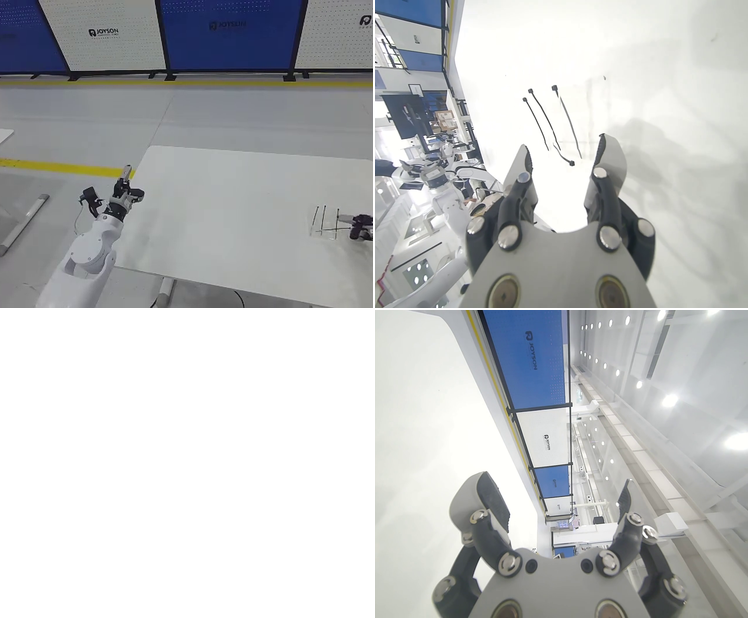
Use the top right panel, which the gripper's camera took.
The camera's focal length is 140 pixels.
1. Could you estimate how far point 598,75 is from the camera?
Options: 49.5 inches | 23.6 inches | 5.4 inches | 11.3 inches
5.4 inches
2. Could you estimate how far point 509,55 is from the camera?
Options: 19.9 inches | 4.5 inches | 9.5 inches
9.5 inches
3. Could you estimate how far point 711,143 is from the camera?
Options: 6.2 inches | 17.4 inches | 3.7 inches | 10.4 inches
3.7 inches
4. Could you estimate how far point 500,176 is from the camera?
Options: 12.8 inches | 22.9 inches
22.9 inches
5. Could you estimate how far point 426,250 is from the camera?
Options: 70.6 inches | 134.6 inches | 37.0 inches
134.6 inches
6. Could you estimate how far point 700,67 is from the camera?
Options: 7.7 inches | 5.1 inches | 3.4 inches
3.4 inches
